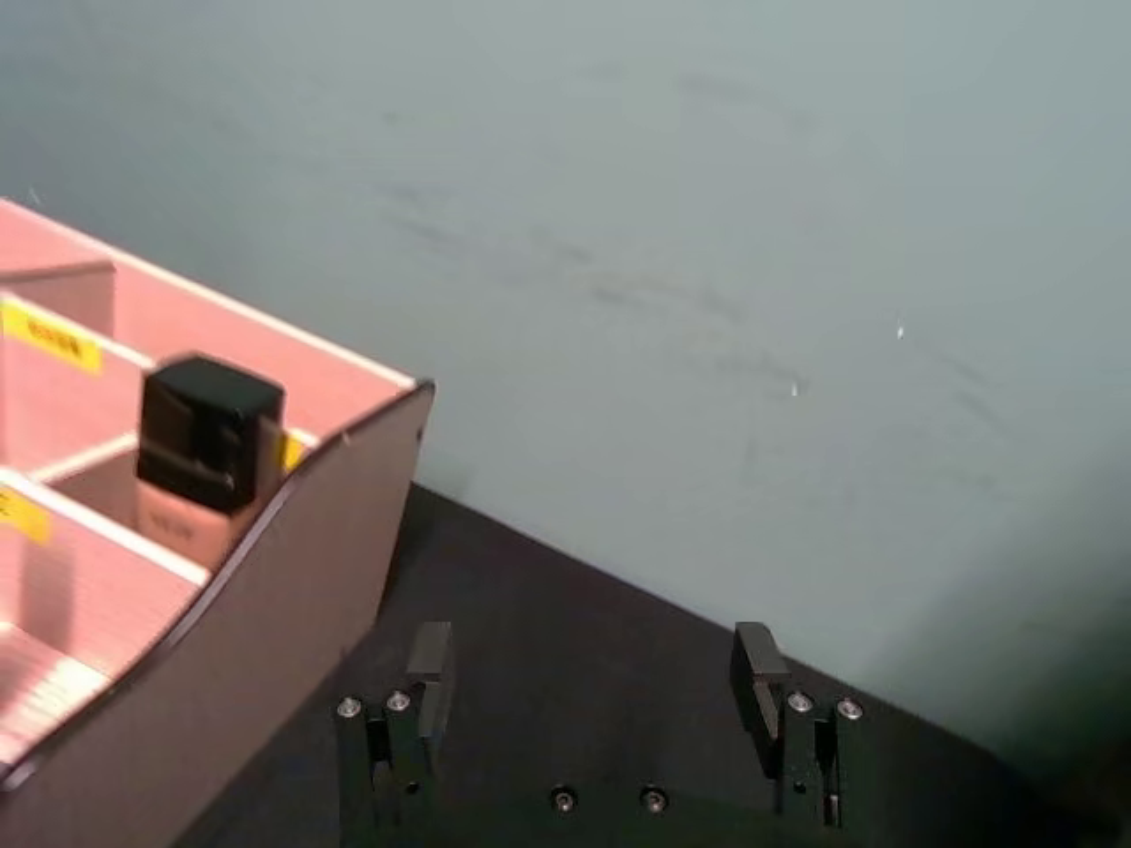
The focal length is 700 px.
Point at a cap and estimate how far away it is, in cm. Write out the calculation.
Position in the image: (209, 414)
Edge pixels: (181, 495), (231, 367)
Apparent span = sqrt((231 - 181)**2 + (495 - 367)**2) = 137 px
Physical span ~ 4.5 cm
Depth = focal length * physical span / apparent span = 700 * 4.5 / 137 = 23.0 cm
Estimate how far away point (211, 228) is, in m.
0.476
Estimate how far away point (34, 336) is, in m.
0.275
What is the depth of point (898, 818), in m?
0.344
